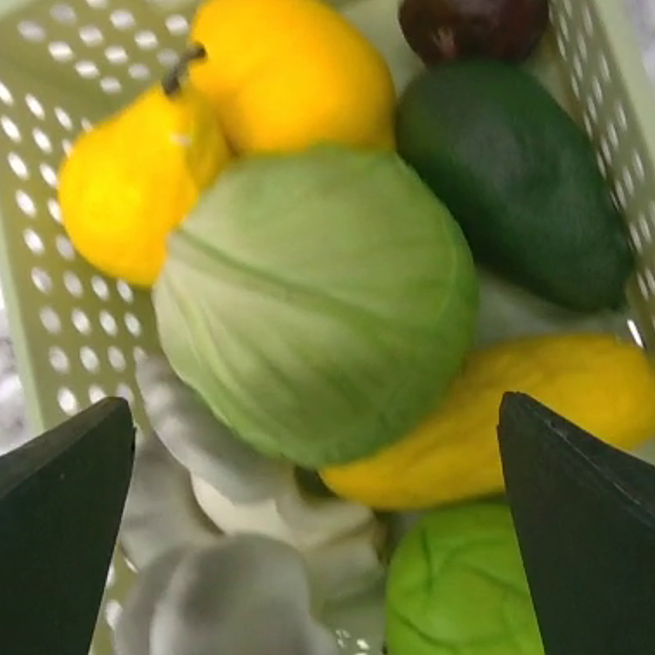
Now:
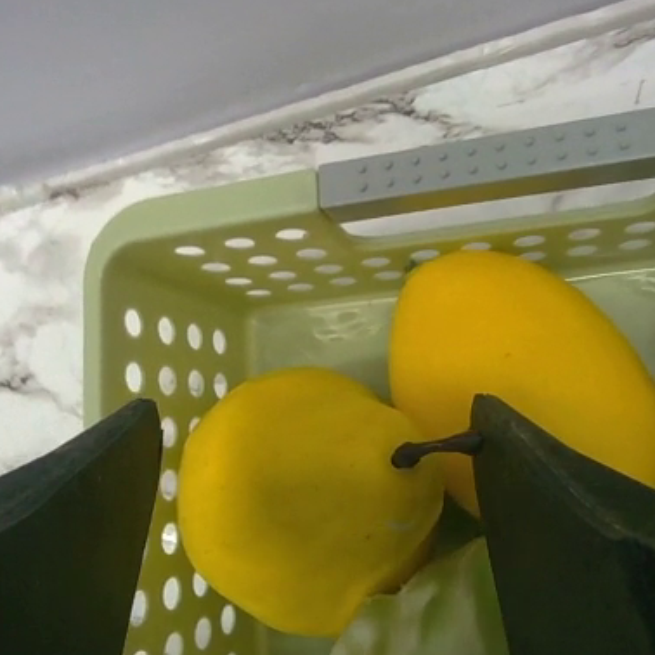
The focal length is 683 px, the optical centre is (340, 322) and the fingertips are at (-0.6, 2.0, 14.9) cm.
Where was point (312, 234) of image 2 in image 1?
out of view
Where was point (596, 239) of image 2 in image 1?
out of view
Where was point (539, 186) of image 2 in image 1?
out of view
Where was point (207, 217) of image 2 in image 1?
out of view
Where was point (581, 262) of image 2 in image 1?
out of view
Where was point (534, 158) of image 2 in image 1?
out of view
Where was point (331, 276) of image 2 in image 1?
[155, 51]
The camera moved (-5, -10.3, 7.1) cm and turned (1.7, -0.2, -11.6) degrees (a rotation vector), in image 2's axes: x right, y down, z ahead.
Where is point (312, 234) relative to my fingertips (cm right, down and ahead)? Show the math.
In image 1: out of view, so can't triangulate
Depth by eye ≈ 17.6 cm
Right of the camera = (x - centre x) × depth / focal length = (312 - 340) × 17.6 / 683 = -0.7 cm
Down from the camera = (y - centre y) × depth / focal length = (234 - 322) × 17.6 / 683 = -2.3 cm
From the fingertips = (right, down, depth) - fingertips = (-0.7, -2.3, 17.6) - (-0.6, 2.0, 14.9) = (-0.1, -4.3, 2.7) cm
If I closed now, would that point be between the fingertips? no
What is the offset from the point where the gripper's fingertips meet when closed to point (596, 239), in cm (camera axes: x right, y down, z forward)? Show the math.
In image 1: out of view, so can't triangulate
Depth by eye ≈ 19.1 cm
Right of the camera = (x - centre x) × depth / focal length = (596 - 340) × 19.1 / 683 = 7.2 cm
Down from the camera = (y - centre y) × depth / focal length = (239 - 322) × 19.1 / 683 = -2.3 cm
From the fingertips = (right, down, depth) - fingertips = (7.2, -2.3, 19.1) - (-0.6, 2.0, 14.9) = (7.8, -4.3, 4.2) cm
If I closed now, would that point be between the fingertips? no
